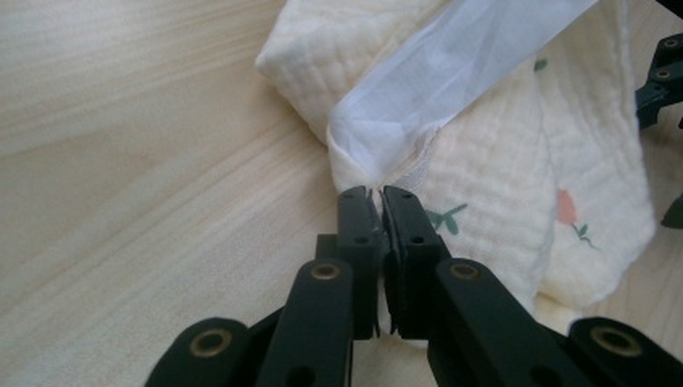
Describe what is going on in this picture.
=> A black robot gripper with its fingers nearly closed is at the edge of a bunched cream cloth on a pale wood-grain surface. The cloth has a crinkled texture, small printed plant motifs and a smooth white band. Parts of another black mechanism show at the right edge.
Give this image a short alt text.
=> Black gripper at a crumpled cream cloth
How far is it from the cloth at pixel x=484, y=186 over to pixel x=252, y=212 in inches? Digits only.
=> 3.3
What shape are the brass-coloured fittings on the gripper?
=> They are round, like small rings.
